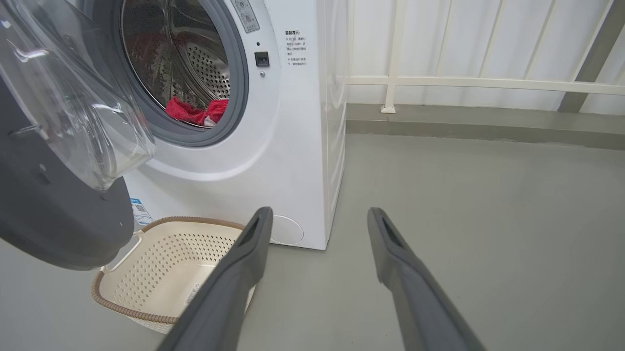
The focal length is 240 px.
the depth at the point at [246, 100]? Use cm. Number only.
41.5
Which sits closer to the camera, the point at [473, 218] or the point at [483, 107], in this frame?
point at [473, 218]
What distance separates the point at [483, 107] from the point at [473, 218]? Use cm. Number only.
74.3
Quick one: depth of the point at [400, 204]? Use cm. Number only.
70.6
